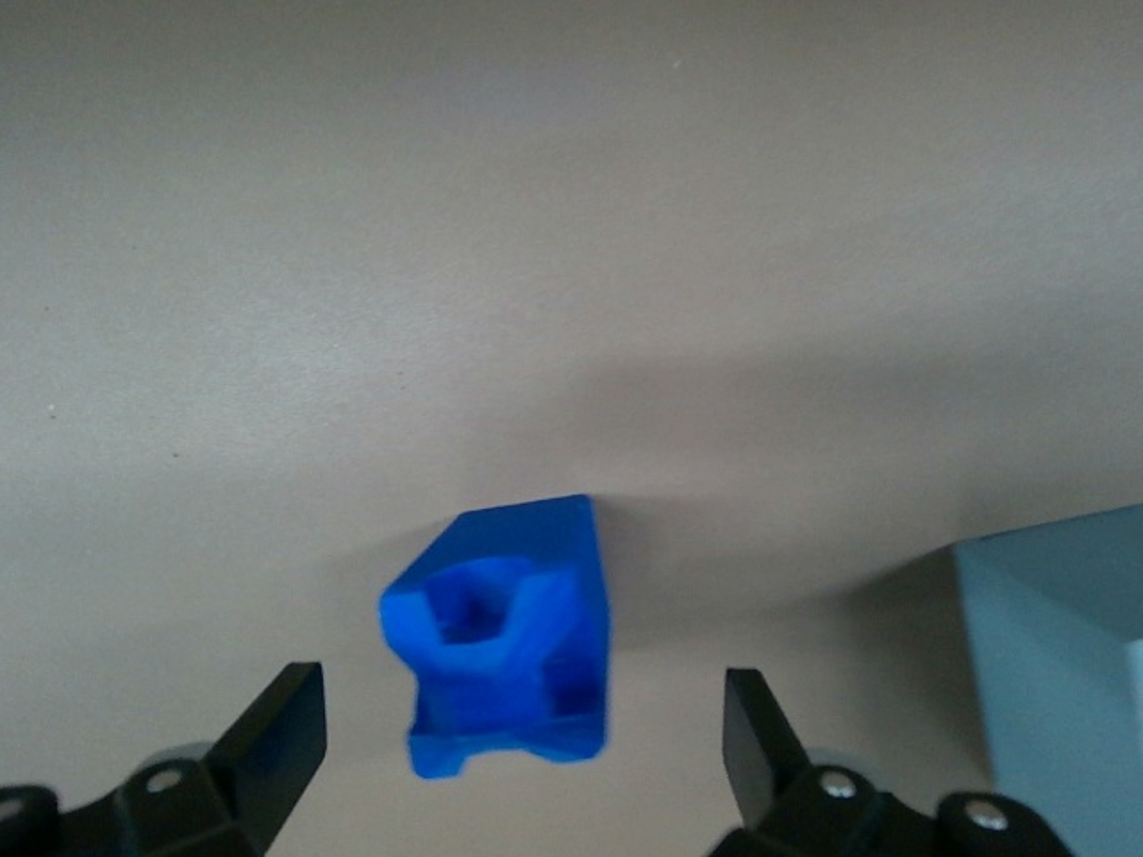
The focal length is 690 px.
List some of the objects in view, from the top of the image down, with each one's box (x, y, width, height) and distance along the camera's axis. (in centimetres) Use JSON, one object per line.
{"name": "blue plastic block", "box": [379, 495, 230, 283], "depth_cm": 15.2}
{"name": "blue plastic block", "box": [955, 505, 188, 352], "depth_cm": 17.8}

